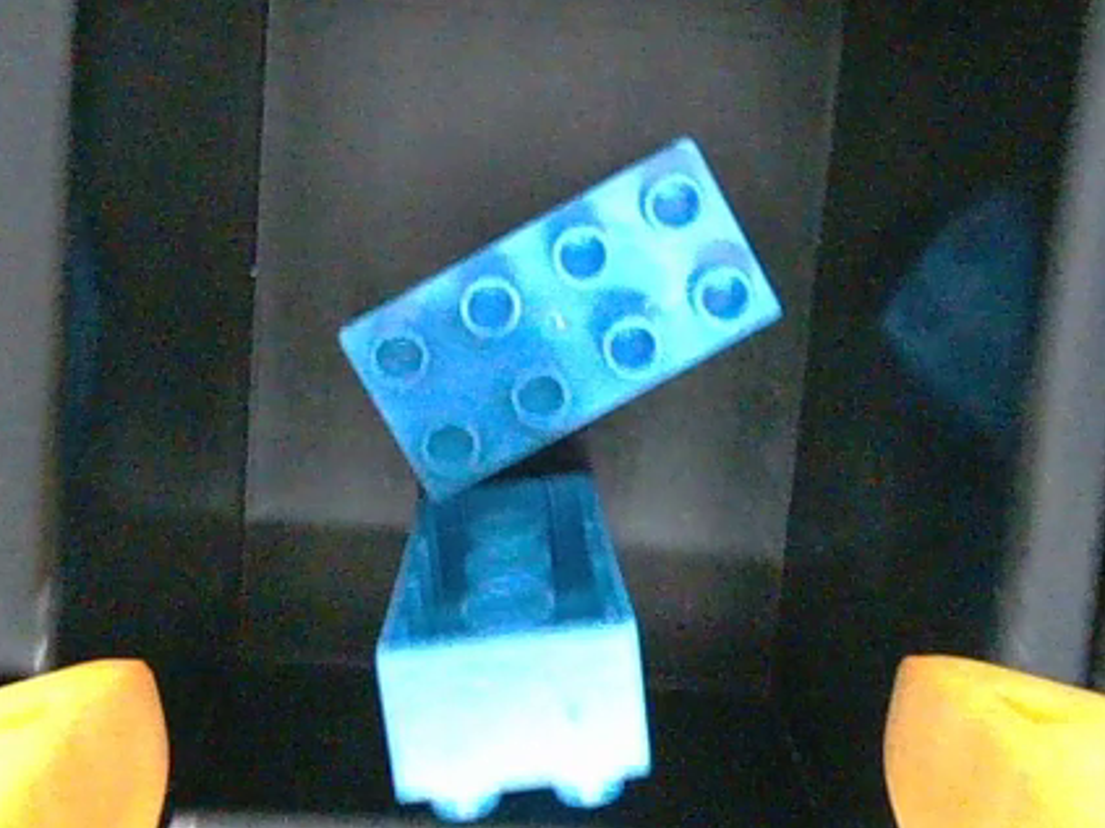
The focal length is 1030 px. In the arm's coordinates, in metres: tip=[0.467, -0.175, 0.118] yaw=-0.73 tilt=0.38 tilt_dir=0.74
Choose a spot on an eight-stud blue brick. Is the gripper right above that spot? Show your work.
Eight-stud blue brick: at (638, 280)
Where the gripper would land: (505, 533)
Error right in the image: about 0.022 m
Error up in the image: about 0.037 m
Image right, in the arm's axes = (cos(yaw), sin(yaw)) = (cos(-0.73), sin(-0.73)) = (0.745, -0.667)
Image up, in the arm's axes = (-sin(yaw), cos(yaw)) = (0.667, 0.745)
Move = error right * image right + error up * image up = 0.022 * (0.745, -0.667) + 0.037 * (0.667, 0.745) = (0.041, 0.013) m
Goal = tip + move = (0.467, -0.175) + (0.041, 0.013) = (0.508, -0.162) m
Length of the move = sqrt(0.041^2 + 0.013^2) = 0.043 m
Lined up (within 0.02 m)? 0.043 >= 0.02, so no
